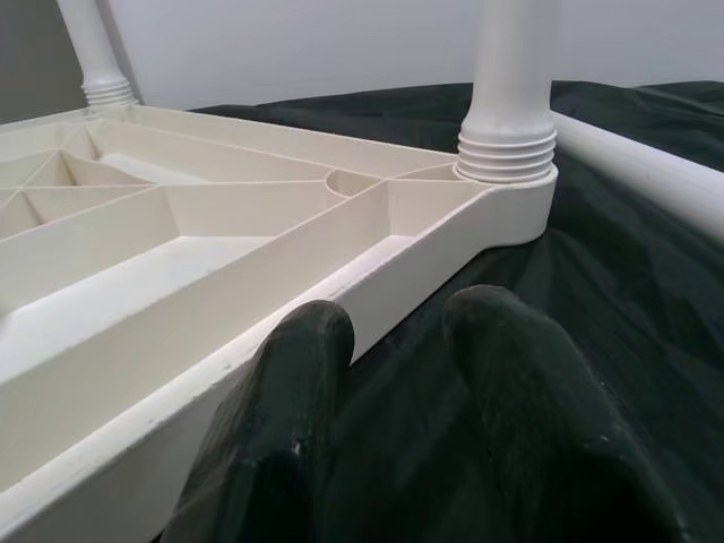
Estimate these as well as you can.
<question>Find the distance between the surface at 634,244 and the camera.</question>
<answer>218mm.</answer>
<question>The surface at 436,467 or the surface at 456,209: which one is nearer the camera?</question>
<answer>The surface at 436,467.</answer>
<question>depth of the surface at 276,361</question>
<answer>70mm.</answer>
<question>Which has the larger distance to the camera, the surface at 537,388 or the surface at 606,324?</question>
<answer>The surface at 606,324.</answer>
